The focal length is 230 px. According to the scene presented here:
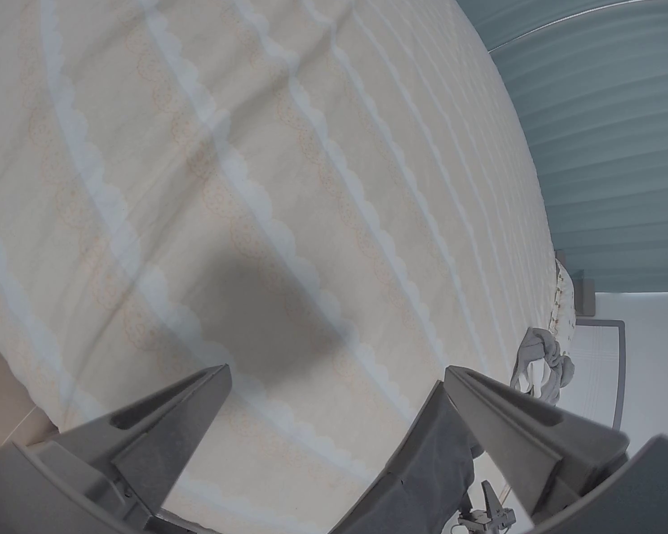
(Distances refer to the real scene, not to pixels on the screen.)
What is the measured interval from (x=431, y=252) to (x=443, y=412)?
0.621 feet

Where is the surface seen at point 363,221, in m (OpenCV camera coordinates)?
(0.024, -0.037, 0.185)

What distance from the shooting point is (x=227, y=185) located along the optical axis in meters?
0.13

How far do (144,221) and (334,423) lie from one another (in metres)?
0.19

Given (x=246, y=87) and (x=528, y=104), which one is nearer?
(x=246, y=87)

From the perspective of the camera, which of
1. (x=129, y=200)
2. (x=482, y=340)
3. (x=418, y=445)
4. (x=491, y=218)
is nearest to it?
(x=129, y=200)

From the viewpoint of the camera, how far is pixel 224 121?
4.82 inches

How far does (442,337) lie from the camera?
0.25 m

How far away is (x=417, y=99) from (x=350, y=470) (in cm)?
41.6

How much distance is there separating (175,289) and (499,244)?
0.48m

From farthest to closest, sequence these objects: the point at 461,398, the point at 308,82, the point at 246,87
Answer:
the point at 308,82
the point at 246,87
the point at 461,398

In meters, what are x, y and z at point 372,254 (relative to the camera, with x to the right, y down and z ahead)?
(0.032, -0.010, 0.191)

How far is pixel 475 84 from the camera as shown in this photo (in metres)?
0.41

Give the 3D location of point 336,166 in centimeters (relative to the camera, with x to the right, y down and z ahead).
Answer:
(0.2, -7.8, 17.1)

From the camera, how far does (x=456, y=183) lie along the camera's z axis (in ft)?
0.93

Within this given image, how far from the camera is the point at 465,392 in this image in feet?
0.24

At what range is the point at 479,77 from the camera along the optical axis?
1.461 feet

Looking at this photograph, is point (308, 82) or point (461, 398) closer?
point (461, 398)

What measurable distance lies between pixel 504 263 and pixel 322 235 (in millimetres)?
410

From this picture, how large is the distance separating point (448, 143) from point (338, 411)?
34.5cm

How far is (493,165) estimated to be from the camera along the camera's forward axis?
1.289ft

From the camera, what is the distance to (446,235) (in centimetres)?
25.9

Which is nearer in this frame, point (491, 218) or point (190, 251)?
point (190, 251)
